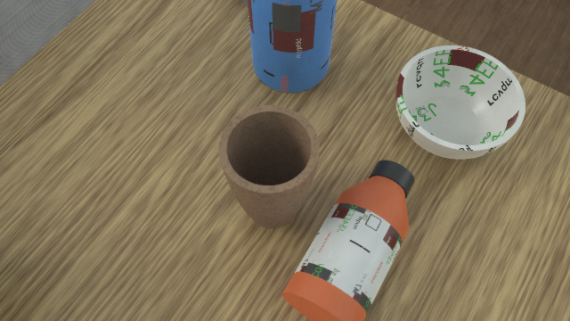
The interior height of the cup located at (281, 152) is 0.087 m.
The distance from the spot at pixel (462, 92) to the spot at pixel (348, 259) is 0.191 m.
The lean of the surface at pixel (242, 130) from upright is 2°.
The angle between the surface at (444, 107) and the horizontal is 0°.
